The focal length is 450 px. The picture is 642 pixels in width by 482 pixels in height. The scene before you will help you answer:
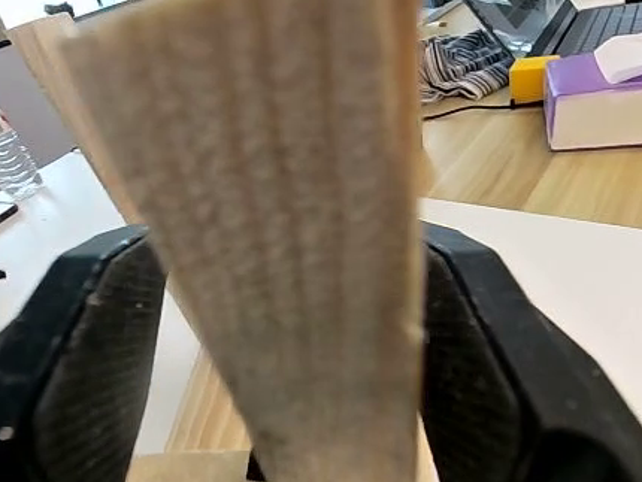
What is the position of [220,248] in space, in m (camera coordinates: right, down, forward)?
(-0.014, 0.001, 0.060)

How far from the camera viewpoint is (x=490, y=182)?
425 mm

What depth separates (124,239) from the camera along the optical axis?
0.074 metres

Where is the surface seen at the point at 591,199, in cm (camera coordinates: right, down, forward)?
(20.6, -3.3, 37.3)

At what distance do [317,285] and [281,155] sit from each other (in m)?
0.018

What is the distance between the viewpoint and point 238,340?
0.216ft

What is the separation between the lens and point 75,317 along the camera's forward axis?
2.31 inches

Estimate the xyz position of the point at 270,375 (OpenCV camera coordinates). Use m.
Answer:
(-0.008, 0.020, 0.069)

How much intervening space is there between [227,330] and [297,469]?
0.112 feet

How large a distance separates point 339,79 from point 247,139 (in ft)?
0.042

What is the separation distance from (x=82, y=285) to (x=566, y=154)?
0.455 meters

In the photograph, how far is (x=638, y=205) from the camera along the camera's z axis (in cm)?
35.6

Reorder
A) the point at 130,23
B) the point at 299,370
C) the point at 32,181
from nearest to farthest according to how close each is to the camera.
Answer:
the point at 130,23 → the point at 299,370 → the point at 32,181

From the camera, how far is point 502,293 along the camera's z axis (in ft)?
0.217

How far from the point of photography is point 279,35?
49mm

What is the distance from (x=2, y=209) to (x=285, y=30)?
806mm

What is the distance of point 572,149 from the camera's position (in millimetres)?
435

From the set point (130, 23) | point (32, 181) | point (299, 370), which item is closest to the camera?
point (130, 23)

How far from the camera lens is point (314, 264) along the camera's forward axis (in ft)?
0.200

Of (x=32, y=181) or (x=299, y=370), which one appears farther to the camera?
(x=32, y=181)

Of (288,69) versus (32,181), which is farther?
(32,181)
